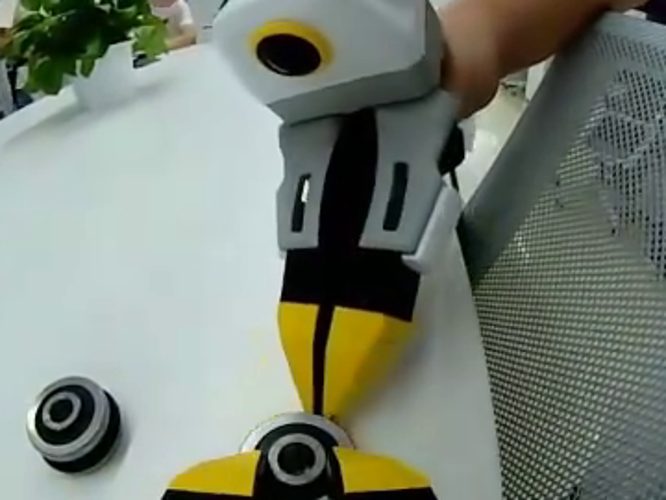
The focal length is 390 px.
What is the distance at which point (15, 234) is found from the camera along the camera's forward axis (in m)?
0.27

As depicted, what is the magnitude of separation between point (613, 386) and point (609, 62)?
0.18 metres

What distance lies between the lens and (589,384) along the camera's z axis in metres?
0.14

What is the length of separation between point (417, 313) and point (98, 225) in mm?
249

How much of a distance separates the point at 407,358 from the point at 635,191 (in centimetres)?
14.5

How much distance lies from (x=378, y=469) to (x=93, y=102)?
2.702 feet

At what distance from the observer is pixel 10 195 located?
347mm

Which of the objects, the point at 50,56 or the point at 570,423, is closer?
the point at 570,423

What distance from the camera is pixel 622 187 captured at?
0.16m

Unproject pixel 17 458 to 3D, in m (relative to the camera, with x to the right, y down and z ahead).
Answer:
(-0.143, 0.092, 0.115)

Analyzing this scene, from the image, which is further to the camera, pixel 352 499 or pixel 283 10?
pixel 283 10

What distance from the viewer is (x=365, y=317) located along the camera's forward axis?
0.431ft

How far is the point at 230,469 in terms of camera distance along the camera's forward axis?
0.09m

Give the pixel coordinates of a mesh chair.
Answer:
[657,380]

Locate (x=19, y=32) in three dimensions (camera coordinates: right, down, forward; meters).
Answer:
(-0.585, -0.432, 0.478)

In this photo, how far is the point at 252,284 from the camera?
21.7cm

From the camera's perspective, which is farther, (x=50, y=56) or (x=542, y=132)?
(x=50, y=56)

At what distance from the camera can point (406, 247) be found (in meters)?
0.13
